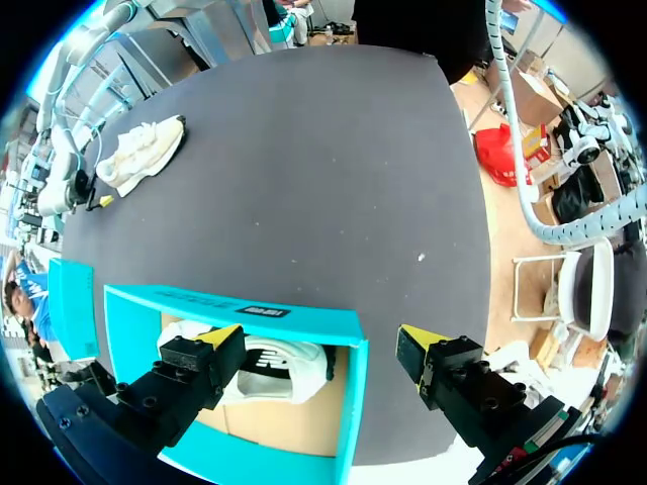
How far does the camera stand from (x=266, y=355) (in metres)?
0.250

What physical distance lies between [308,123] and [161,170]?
356mm

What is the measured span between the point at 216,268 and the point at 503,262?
144.7cm

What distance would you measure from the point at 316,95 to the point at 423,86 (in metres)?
0.243

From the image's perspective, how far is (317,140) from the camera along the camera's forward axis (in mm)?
336

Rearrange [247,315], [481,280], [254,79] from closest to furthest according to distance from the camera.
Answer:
[247,315] → [481,280] → [254,79]

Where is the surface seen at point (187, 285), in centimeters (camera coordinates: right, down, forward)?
(-24.0, 6.8, 32.4)

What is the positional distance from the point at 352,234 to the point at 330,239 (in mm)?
33

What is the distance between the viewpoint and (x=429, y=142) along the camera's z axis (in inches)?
12.49

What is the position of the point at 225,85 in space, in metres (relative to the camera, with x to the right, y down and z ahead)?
(-0.248, -0.420, 0.393)

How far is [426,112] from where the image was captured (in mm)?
327

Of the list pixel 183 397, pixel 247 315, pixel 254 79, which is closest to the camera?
pixel 183 397

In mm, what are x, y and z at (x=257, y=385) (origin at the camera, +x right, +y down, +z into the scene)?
(-80, 171, 216)

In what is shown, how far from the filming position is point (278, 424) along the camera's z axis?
0.267 metres

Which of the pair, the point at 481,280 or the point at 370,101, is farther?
the point at 370,101

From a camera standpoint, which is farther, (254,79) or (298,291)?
(254,79)

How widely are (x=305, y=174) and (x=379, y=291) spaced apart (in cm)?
21.3

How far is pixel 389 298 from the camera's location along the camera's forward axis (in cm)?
29.0

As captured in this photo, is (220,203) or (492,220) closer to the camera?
(220,203)

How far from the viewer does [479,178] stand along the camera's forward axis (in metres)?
0.298

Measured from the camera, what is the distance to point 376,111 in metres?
0.336

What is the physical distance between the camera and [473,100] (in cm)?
116.4

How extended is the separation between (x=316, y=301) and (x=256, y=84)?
19.37 inches
